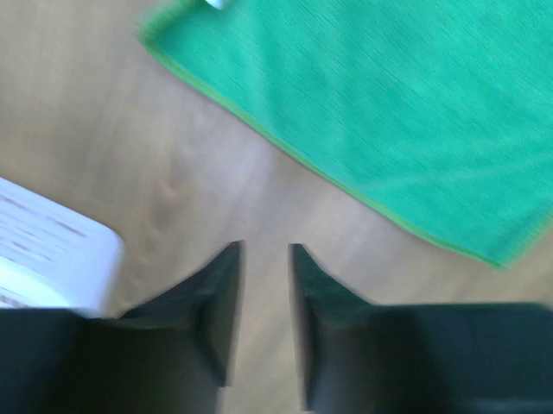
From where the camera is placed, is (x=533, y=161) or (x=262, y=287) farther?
(x=262, y=287)

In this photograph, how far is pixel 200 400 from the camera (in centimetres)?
10.1

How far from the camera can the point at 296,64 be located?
0.628 ft

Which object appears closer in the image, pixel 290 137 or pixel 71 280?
pixel 71 280

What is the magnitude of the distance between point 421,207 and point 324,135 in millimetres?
80

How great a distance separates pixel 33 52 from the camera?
20.1 centimetres

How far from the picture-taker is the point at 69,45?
198 millimetres

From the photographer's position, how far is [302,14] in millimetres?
181

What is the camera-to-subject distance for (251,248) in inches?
9.73

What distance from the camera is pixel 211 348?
0.359 ft

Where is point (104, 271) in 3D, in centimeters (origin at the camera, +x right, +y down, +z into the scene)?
(-11.2, 3.8, 21.5)

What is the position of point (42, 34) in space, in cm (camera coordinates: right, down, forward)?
(-13.9, -10.5, 19.7)

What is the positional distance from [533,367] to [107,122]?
0.239m

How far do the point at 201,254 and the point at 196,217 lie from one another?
30mm

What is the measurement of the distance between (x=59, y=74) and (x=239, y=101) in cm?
11.3

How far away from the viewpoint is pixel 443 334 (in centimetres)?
3.4

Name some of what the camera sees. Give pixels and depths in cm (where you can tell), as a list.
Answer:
- green towel [389,112]: 19.9 cm
- white mesh basket [43,259]

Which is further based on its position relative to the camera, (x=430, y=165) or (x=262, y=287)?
(x=262, y=287)
